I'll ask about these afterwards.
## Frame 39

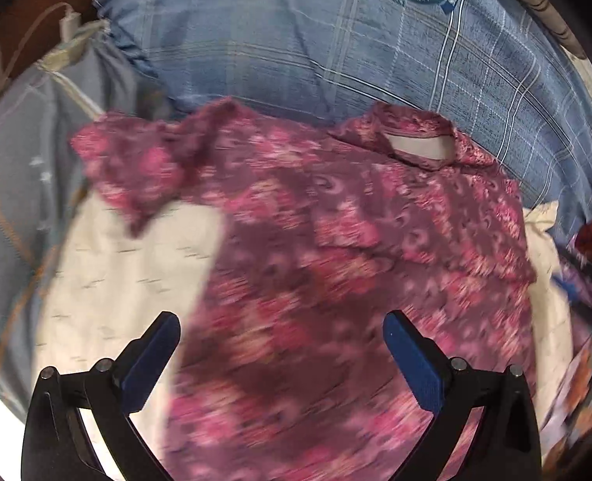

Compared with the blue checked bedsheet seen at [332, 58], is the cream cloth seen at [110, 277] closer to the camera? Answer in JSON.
{"result": true}

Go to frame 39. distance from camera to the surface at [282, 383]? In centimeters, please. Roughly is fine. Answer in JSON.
{"result_cm": 14}

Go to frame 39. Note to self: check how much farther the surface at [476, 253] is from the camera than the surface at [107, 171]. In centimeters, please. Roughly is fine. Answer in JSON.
{"result_cm": 6}

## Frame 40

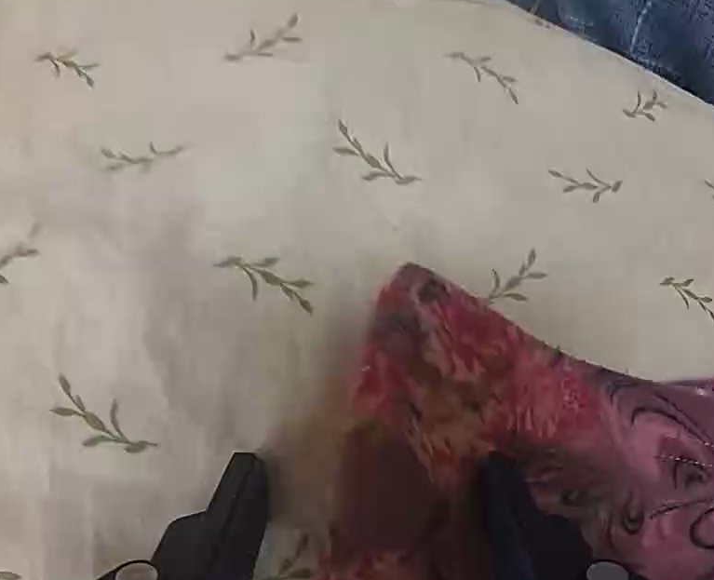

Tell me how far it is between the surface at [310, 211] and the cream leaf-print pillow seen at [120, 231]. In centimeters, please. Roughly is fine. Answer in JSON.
{"result_cm": 5}

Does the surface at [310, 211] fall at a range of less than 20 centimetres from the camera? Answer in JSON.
{"result": true}

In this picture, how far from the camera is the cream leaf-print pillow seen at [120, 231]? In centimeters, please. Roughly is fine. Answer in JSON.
{"result_cm": 13}

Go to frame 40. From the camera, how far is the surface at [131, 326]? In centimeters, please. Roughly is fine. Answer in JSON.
{"result_cm": 12}

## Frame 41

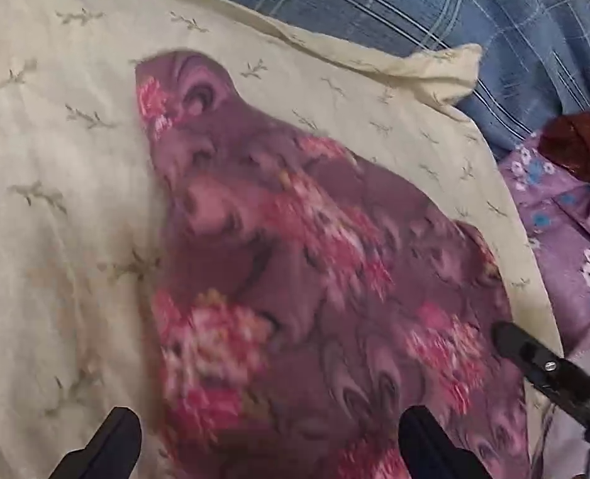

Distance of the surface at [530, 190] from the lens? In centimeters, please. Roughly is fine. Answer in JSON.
{"result_cm": 48}

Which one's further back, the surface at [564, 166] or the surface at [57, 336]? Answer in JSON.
{"result": "surface at [564, 166]"}

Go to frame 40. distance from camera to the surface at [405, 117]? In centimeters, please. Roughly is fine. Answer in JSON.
{"result_cm": 16}

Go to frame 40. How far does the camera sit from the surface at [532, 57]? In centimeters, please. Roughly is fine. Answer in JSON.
{"result_cm": 18}

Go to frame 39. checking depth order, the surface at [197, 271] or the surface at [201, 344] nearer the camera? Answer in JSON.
{"result": "surface at [201, 344]"}

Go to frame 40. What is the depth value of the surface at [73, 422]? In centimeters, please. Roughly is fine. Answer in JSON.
{"result_cm": 11}

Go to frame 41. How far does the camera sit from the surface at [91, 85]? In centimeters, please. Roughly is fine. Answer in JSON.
{"result_cm": 17}

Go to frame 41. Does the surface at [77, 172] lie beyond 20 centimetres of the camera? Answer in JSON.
{"result": false}

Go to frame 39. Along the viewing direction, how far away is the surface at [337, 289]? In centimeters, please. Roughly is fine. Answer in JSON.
{"result_cm": 18}

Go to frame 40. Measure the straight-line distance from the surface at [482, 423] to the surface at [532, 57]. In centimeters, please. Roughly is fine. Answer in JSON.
{"result_cm": 14}

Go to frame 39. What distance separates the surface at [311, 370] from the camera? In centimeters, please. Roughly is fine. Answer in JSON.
{"result_cm": 15}

